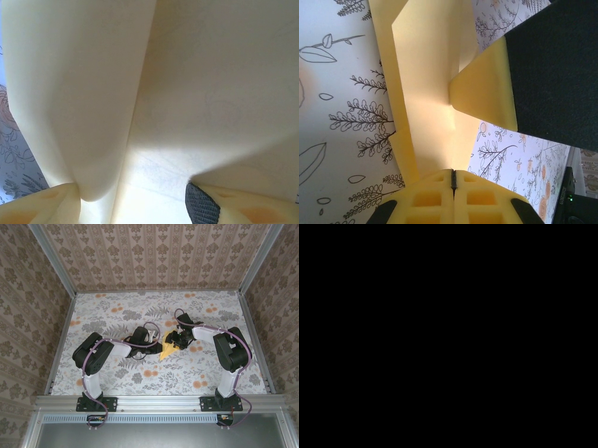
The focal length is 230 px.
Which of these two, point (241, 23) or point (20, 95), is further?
point (20, 95)

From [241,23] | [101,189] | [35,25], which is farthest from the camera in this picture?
[101,189]

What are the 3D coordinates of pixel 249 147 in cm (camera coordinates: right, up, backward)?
(3.1, -1.1, -7.4)

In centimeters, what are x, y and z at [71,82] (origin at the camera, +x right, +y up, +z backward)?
(-2.9, 1.1, -8.5)

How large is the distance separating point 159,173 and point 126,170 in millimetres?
17

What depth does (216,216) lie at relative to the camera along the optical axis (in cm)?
7.7

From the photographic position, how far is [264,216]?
72 mm

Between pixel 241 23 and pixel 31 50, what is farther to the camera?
pixel 31 50

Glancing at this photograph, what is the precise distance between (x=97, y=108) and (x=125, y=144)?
21mm

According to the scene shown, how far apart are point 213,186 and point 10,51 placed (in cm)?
10.0

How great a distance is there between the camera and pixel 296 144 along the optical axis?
6.7 centimetres

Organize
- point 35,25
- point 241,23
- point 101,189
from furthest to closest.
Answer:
point 101,189, point 35,25, point 241,23

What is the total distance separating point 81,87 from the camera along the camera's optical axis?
8.5 cm

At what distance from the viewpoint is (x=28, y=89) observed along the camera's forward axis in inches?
3.75

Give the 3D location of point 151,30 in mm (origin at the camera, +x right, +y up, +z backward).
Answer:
(0, 25, -71)

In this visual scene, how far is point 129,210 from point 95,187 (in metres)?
0.023

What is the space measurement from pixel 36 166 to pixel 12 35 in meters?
0.087

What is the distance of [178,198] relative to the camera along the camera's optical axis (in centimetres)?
9.8

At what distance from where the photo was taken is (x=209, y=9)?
0.202ft

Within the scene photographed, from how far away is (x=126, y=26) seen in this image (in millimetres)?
70

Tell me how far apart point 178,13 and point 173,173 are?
0.196 ft

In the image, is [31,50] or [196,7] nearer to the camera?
[196,7]

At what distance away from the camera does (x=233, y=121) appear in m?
0.073
